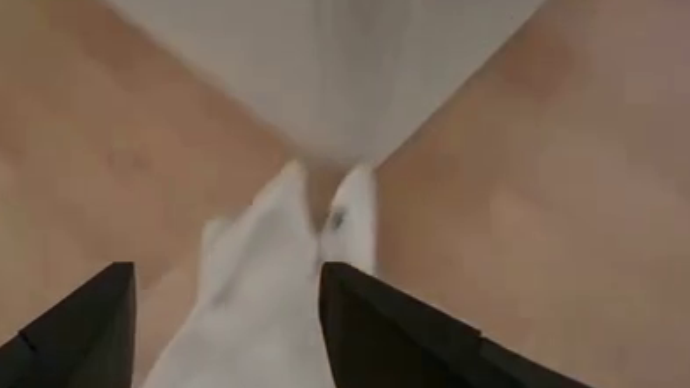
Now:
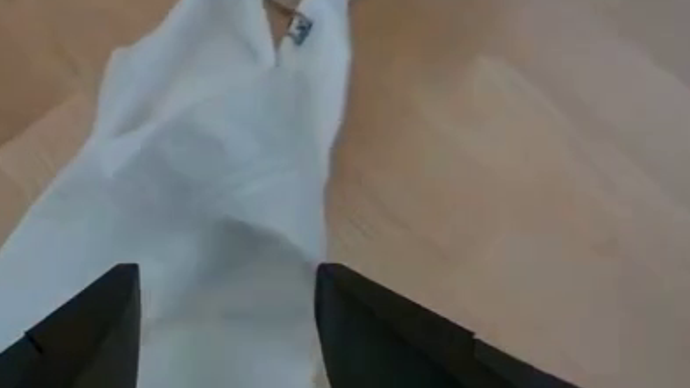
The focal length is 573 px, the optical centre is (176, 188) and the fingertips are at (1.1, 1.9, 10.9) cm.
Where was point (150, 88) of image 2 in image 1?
[233, 272]
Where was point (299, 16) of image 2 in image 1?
[333, 211]
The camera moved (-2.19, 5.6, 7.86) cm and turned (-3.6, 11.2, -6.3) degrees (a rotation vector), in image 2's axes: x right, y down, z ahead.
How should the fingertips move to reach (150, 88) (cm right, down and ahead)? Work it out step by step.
Same point in image 1: (233, 272)
Lens distortion: small
Corrected for the turn = (233, 272) rotated by (3.6, -11.2, 6.3) degrees = (113, 235)
Disparity in y = 235 - 88 = 147 px
Pixels from centre = 235 - 188 = 47 px
Depth = (focal length * move down - pixels from centre * move ahead) / disparity = (573 * 5.6 - 47 * 7.86) / 147 = (3208.8 - 369.42) / 147 = 2839.38 / 147 = 19.3 cm
Right of the camera = (x - centre x) * depth / focal length = (150 - 176) * 19.3 / 573 = -0.9 cm
Down from the camera = (y - centre y) * depth / focal length = (88 - 188) * 19.3 / 573 = -3.4 cm
From the fingertips = (right, down, depth) - fingertips = (-0.9, -3.4, 19.3) - (1.1, 1.9, 10.9) = (-2.0, -5.3, 8.4) cm
Would the fingertips close on that exact spot? no
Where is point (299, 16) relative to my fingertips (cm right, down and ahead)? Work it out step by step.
Same point in image 1: (333, 211)
Lens distortion: small
Corrected for the turn = (333, 211) rotated by (3.6, -11.2, 6.3) degrees = (216, 185)
Disparity in y = 185 - 16 = 169 px
Pixels from centre = 185 - 188 = -3 px
Depth = (focal length * move down - pixels from centre * move ahead) / disparity = (573 * 5.6 - (-3) * 7.86) / 169 = (3208.8 - (-23.58)) / 169 = 3232.38 / 169 = 19.1 cm
Right of the camera = (x - centre x) * depth / focal length = (299 - 176) * 19.1 / 573 = 4.1 cm
Down from the camera = (y - centre y) * depth / focal length = (16 - 188) * 19.1 / 573 = -5.7 cm
From the fingertips = (right, down, depth) - fingertips = (4.1, -5.7, 19.1) - (1.1, 1.9, 10.9) = (3.0, -7.6, 8.2) cm
Would the fingertips close on that exact spot? no
